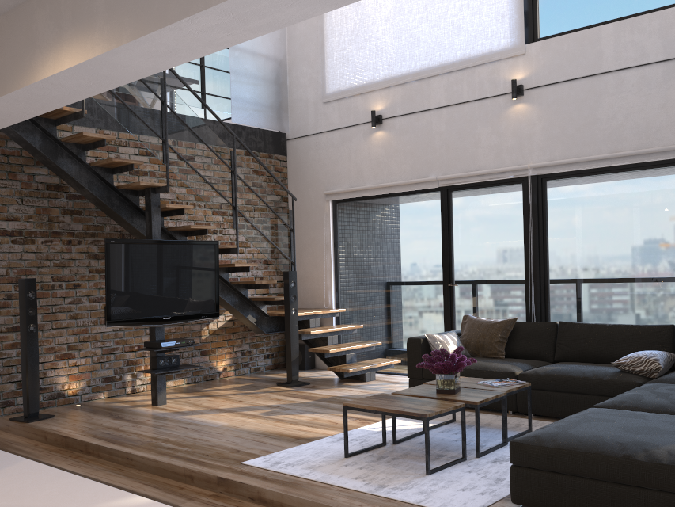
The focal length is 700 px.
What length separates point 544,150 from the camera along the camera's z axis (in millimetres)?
6648

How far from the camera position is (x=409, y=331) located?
775 centimetres

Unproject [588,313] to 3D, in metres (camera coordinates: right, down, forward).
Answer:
(2.32, 0.55, 6.44)

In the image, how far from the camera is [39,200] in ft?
21.3

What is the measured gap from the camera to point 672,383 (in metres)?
4.75

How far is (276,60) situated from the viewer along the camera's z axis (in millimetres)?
8777

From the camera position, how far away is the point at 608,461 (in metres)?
3.04

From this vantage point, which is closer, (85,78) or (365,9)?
(85,78)

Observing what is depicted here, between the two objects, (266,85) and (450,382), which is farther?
(266,85)

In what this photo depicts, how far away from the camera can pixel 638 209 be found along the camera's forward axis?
242 inches

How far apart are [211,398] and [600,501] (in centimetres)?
436

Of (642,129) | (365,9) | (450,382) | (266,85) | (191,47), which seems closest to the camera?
(191,47)

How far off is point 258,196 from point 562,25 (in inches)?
132

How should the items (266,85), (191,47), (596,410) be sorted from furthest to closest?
1. (266,85)
2. (596,410)
3. (191,47)

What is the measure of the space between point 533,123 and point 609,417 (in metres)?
3.76

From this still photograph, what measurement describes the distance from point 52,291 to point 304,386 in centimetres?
261

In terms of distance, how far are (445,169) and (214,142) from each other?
2.38 meters

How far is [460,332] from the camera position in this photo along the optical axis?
21.5ft

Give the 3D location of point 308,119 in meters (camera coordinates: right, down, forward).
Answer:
(-0.36, -1.64, 8.68)

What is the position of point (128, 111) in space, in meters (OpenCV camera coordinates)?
(-1.81, -1.23, 6.14)

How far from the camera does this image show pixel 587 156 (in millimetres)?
6368

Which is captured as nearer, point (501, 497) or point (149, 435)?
point (501, 497)

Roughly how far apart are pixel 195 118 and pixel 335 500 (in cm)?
421
